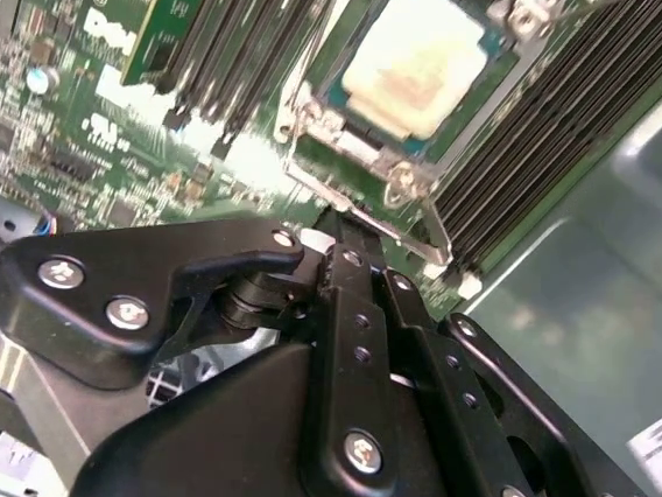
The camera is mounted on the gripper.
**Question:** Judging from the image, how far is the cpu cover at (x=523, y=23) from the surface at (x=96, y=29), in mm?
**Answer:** 157

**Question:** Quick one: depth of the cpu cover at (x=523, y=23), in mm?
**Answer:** 168

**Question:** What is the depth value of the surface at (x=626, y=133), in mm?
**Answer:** 193

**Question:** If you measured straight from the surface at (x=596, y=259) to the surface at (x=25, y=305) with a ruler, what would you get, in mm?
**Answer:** 185

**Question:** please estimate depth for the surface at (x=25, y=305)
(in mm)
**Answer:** 62

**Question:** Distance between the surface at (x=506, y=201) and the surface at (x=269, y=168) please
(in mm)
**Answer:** 104

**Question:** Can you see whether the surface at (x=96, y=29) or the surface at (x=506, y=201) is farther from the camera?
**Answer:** surface at (x=506, y=201)

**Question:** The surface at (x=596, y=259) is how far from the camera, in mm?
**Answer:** 179

